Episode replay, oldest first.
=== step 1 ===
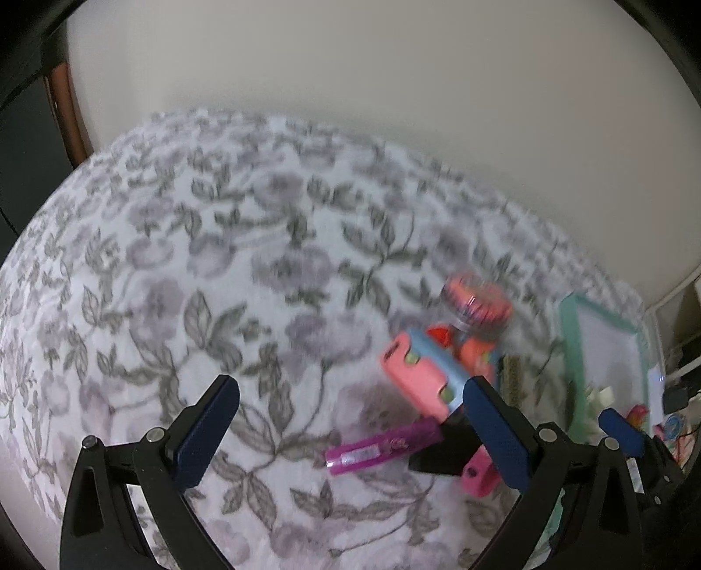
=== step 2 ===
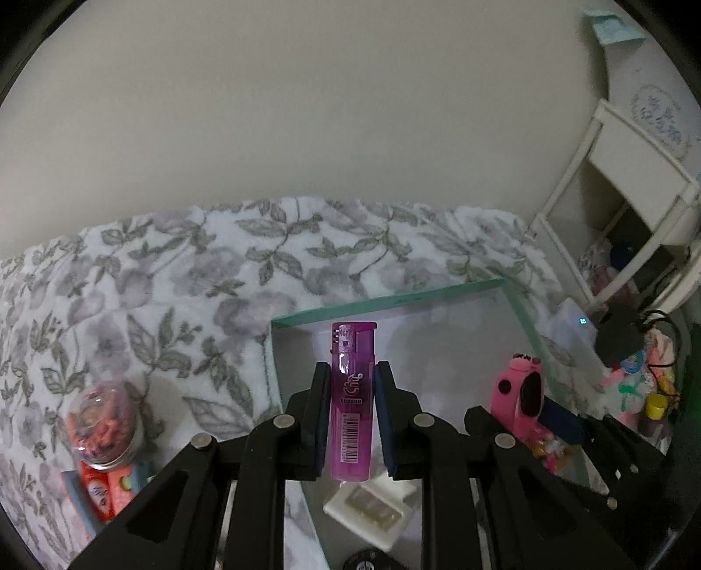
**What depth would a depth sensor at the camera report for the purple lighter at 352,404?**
About 111 mm

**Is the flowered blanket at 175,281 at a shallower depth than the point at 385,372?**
No

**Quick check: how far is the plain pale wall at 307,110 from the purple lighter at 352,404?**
About 276 mm

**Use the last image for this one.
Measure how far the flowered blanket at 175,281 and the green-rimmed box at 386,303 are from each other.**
About 196 mm

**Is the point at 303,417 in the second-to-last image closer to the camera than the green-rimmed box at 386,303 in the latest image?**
Yes

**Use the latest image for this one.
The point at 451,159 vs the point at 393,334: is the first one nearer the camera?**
No

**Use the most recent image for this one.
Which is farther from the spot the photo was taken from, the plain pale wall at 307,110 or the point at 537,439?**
The plain pale wall at 307,110

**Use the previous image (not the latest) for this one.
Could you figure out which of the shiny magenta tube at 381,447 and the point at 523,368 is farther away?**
The point at 523,368

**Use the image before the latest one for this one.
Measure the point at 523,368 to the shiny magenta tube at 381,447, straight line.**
About 167 mm

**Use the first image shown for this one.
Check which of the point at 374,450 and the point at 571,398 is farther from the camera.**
The point at 571,398

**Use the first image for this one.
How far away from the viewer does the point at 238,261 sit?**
About 232 mm

